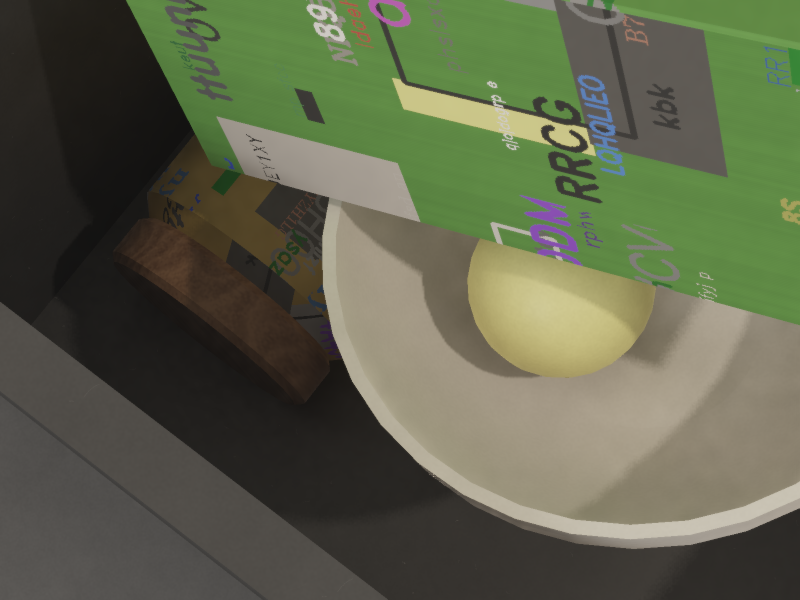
what's the real distance the ball at pixel [554, 310] to the spot at [330, 191]
I need it in inches. Tell me briefly.
~2.2 inches
Quick check: how far is the spot at [489, 122] from the spot at [650, 328], in inches? Answer in a sentence.
I get 4.2 inches.
Checking: how far is the ball at pixel [554, 310] from my camera right now, in inches? Tell me briefly.
Depth: 16.8 inches.
Give me the depth of the spot at [373, 396]. I need it in inches. Tell me briefly.
16.3 inches.
Is the spot at [330, 191] more than 20 inches from where the picture was taken?
Nope
Quick check: how far is the spot at [373, 396] from the spot at [718, 455], in inches? Tell me briefly.
About 3.4 inches, straight-line.
Where along the depth axis is the spot at [718, 455], counting from the camera, in inches? Tell me briefly.
Roughly 17.5 inches from the viewpoint.
Between the spot at [489, 122] and the spot at [323, 200], which is at greater depth? Answer in a sentence.
The spot at [323, 200] sits farther back.
